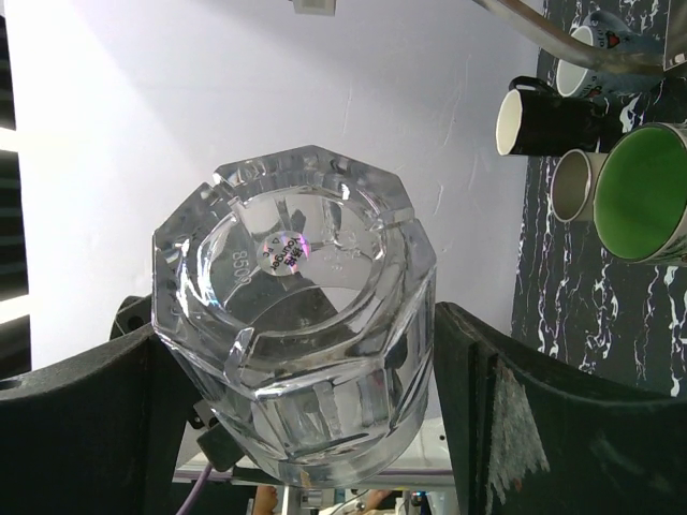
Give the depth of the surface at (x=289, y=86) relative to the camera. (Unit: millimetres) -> About 761 millimetres from the camera.
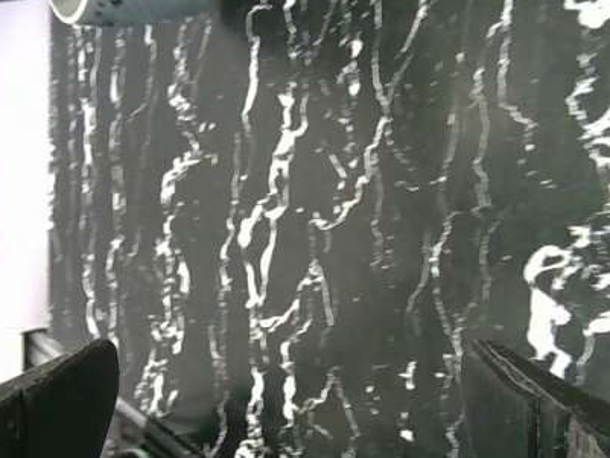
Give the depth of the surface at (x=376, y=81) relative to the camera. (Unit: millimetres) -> About 336 millimetres from the camera.
